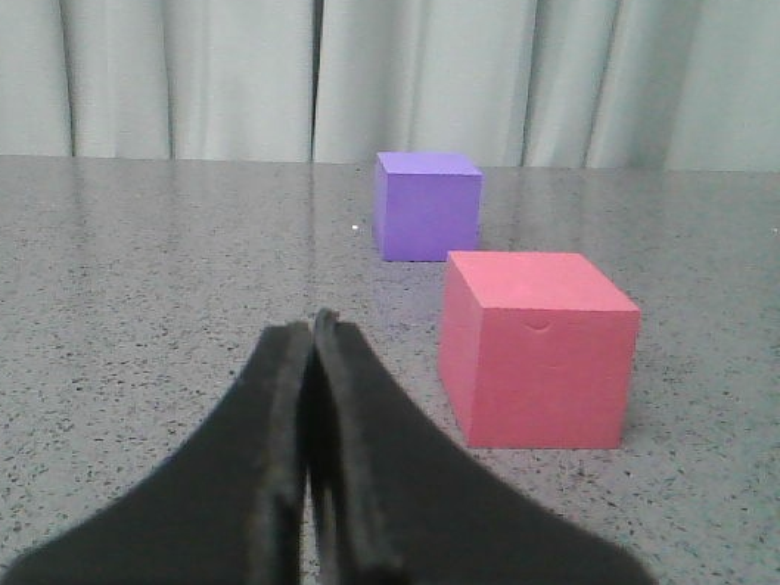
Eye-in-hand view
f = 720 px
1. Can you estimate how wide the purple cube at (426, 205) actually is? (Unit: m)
0.067 m.
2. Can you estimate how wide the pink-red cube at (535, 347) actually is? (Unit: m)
0.085 m.
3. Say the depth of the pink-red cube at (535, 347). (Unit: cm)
27.4 cm.
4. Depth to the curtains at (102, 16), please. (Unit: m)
0.683 m.
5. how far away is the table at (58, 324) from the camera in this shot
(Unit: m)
0.379 m.
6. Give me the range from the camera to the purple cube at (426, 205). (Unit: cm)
46.5 cm.
